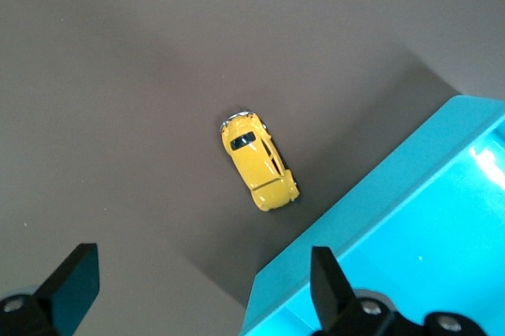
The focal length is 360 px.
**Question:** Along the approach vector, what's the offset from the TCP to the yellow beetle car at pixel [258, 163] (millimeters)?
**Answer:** 192 millimetres.

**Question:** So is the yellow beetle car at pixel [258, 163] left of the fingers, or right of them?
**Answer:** Right.

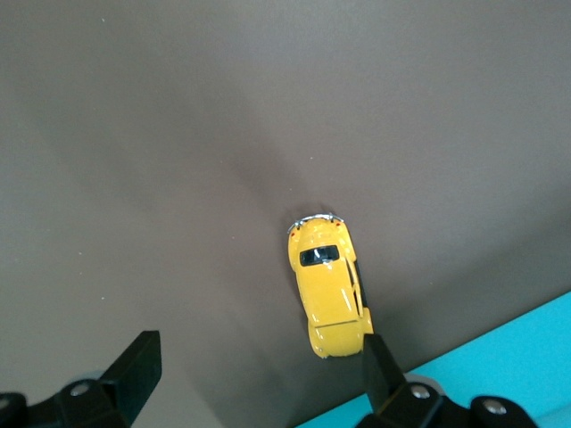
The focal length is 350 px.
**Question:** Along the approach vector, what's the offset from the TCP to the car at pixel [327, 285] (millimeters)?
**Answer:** 68 millimetres.

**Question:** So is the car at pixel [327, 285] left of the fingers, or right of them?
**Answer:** Right.

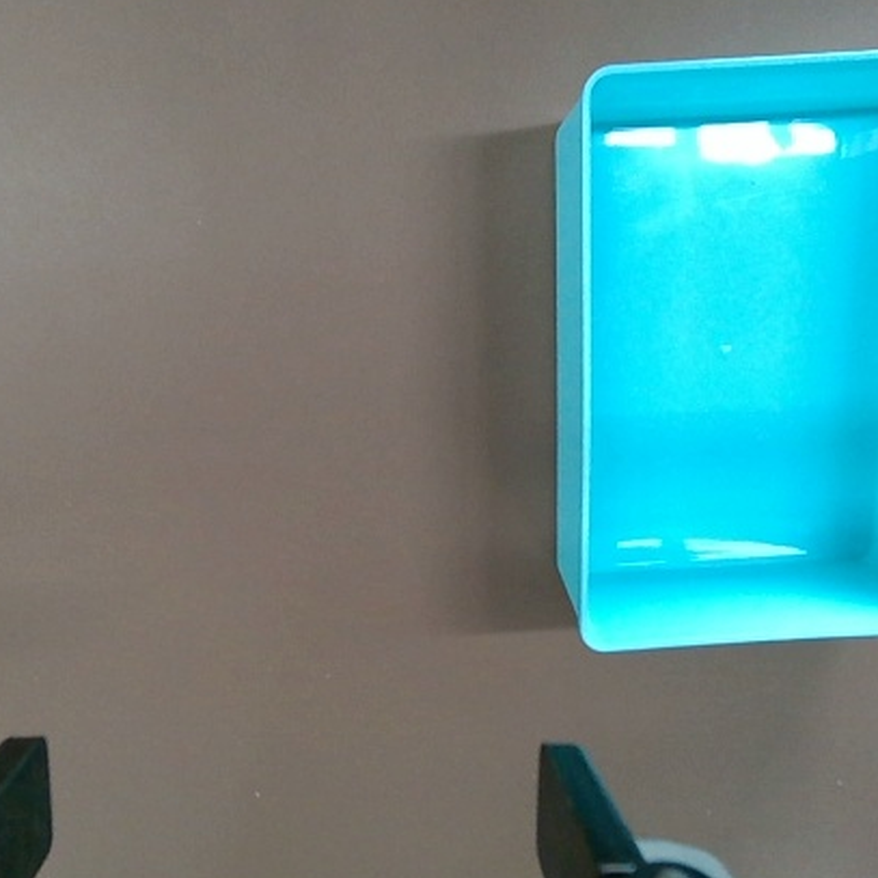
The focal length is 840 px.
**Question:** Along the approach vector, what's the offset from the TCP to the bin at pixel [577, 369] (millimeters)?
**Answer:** 334 millimetres.

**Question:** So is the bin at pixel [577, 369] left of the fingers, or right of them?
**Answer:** Right.

